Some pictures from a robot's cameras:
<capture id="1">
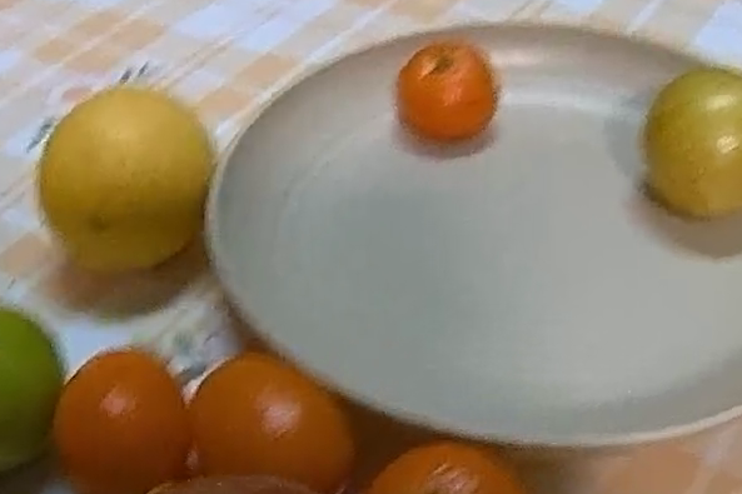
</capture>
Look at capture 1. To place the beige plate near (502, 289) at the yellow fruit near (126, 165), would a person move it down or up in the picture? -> up
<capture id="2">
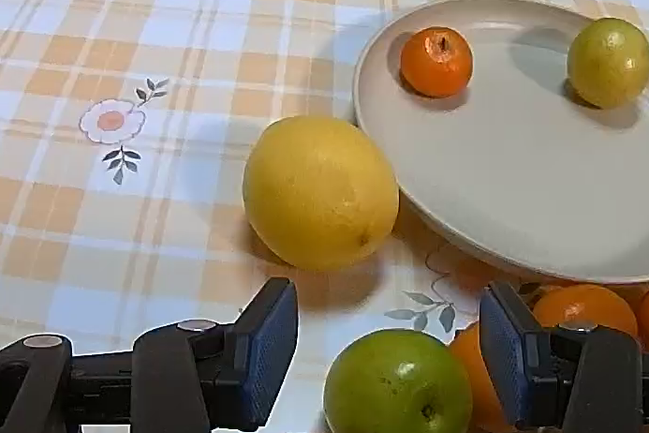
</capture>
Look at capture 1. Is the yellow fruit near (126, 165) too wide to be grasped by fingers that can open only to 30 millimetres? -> yes
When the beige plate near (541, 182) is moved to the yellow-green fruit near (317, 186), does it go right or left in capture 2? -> left
